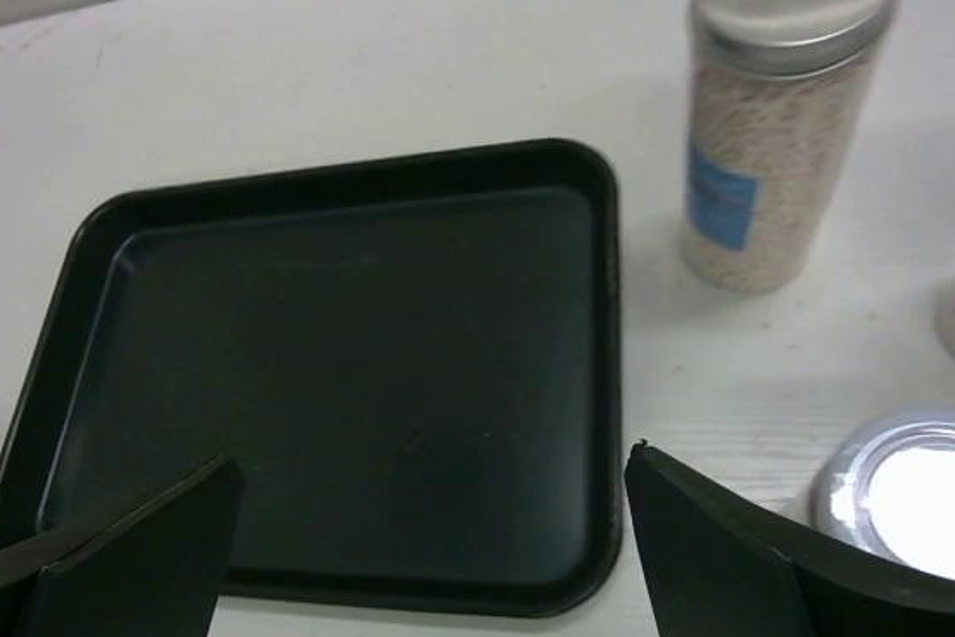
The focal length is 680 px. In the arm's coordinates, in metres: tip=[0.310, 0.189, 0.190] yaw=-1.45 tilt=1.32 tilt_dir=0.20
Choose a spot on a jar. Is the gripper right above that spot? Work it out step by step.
Jar: pixel (786, 28)
Going straight down, the gripper lands at: (556, 580)
Error right in the image: about 0.101 m
Error up in the image: about 0.125 m
Image right, in the arm's axes = (cos(yaw), sin(yaw)) = (cos(-1.45), sin(-1.45)) = (0.121, -0.993)
Image up, in the arm's axes = (-sin(yaw), cos(yaw)) = (0.993, 0.121)
Move = error right * image right + error up * image up = 0.101 * (0.121, -0.993) + 0.125 * (0.993, 0.121) = (0.136, -0.085) m
Target = tip + move = (0.310, 0.189) + (0.136, -0.085) = (0.446, 0.104) m
Distance to move = sqrt(0.136^2 + (-0.085)^2) = 0.160 m
Lined up (within 0.02 m)? 0.160 >= 0.02, so no
